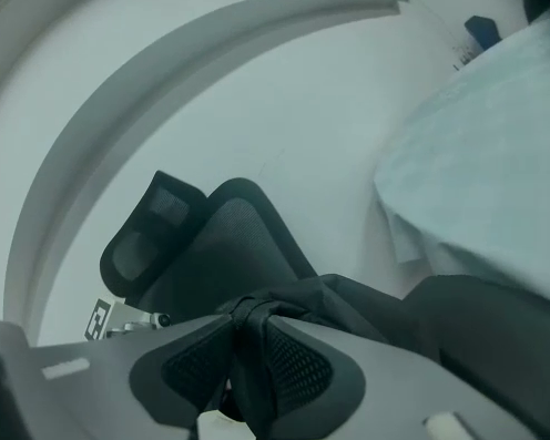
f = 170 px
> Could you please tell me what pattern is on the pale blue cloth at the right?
A faint checked pattern
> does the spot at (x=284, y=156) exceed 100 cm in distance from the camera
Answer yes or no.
No.
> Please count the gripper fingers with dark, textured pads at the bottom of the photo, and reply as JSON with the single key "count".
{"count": 2}
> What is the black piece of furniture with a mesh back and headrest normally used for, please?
It is normally used for sitting on, often while working at a desk.
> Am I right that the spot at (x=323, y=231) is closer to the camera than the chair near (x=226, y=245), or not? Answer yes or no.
No.
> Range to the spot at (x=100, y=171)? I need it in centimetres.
37.8
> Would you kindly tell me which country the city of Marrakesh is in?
Marrakesh is in Morocco.
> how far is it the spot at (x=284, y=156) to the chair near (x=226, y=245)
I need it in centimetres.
31.2
